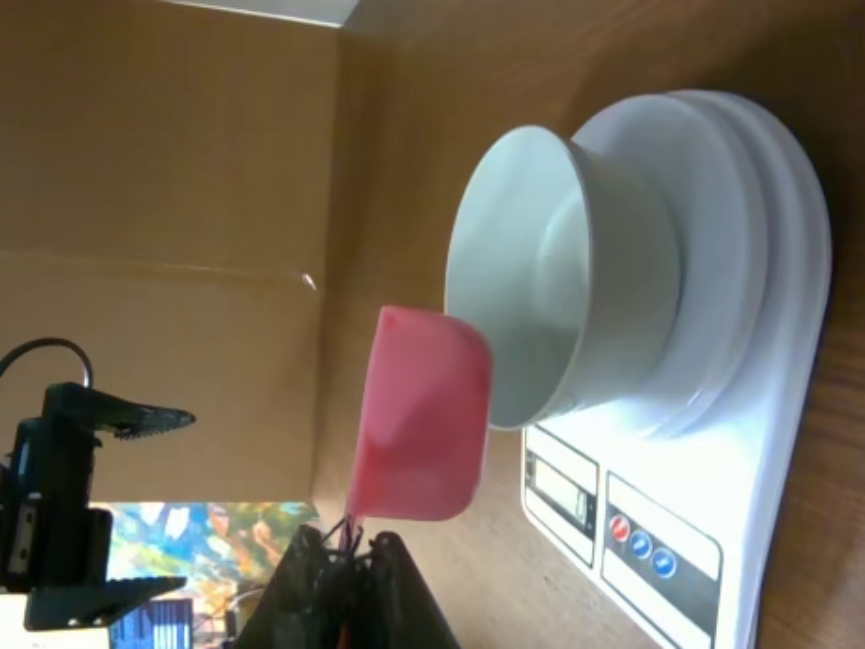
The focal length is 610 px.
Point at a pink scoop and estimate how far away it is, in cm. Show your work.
Pixel: (425, 411)
Edge pixels: (409, 519), (441, 314)
Size in pixels = √((441 - 409)² + (519 - 314)²) = 207 px
Physical size ≈ 3.7 cm
Distance from the camera = focal length × physical size / size in pixels = 610 × 3.7 / 207 = 10.9 cm
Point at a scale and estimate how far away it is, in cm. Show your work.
Pixel: (655, 469)
Edge pixels: (632, 618), (721, 93)
Size in pixels = √((721 - 632)² + (618 - 93)²) = 532 px
Physical size ≈ 21.7 cm
Distance from the camera = focal length × physical size / size in pixels = 610 × 21.7 / 532 = 24.9 cm
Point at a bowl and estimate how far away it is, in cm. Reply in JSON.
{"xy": [563, 271], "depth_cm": 28.1}
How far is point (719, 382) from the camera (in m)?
0.207
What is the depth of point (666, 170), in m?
0.221
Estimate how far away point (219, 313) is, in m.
1.024
